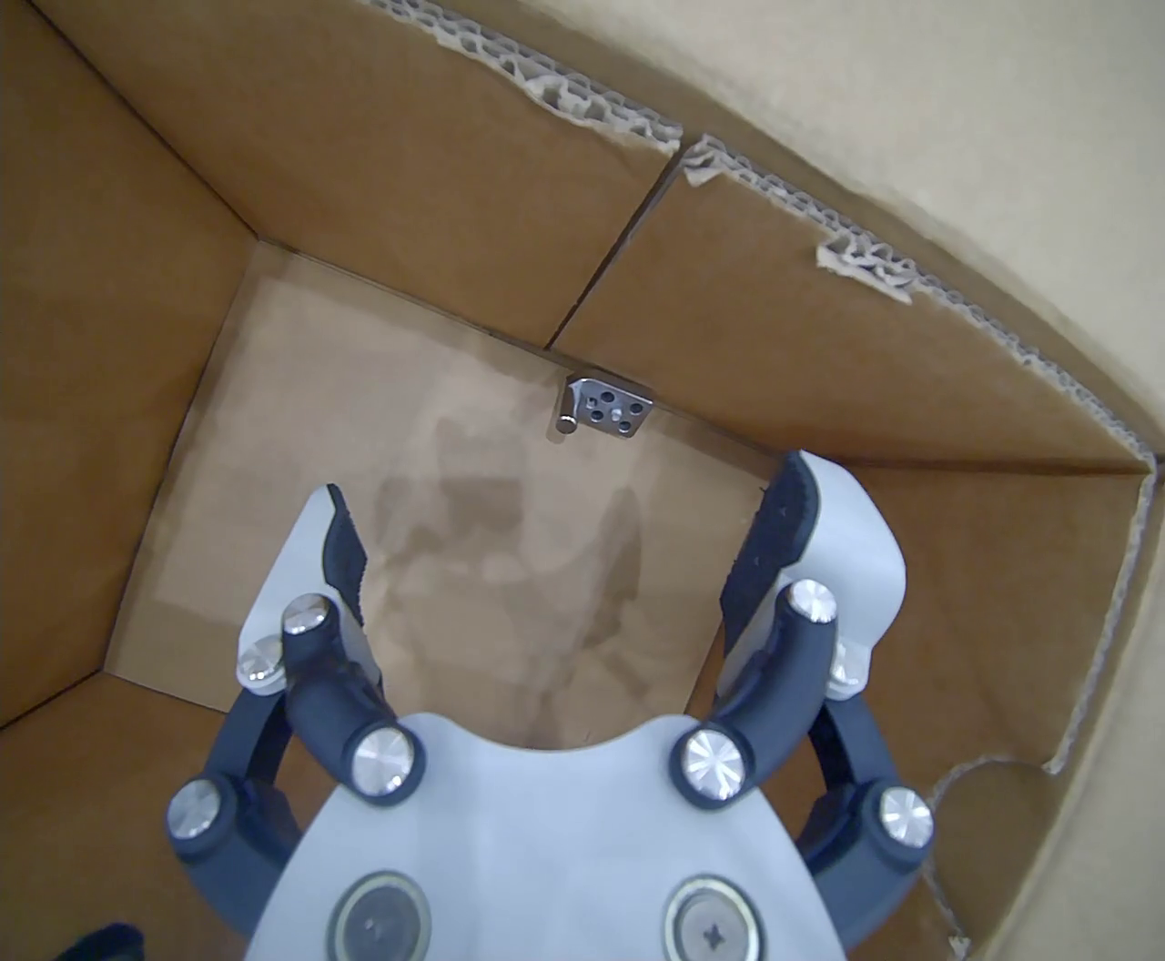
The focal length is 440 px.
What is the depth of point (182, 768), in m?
0.162
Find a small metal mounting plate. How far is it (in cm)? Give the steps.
Location: (604, 411)
Opposite edges: (559, 403), (651, 409)
Apparent size = √((651 − 559)² + (409 − 403)²) = 92 px
Physical size ≈ 4.5 cm
Depth = focal length × physical size / apparent size = 440 × 4.5 / 92 = 21.5 cm
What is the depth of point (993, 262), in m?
0.073
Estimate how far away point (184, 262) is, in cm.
15.1
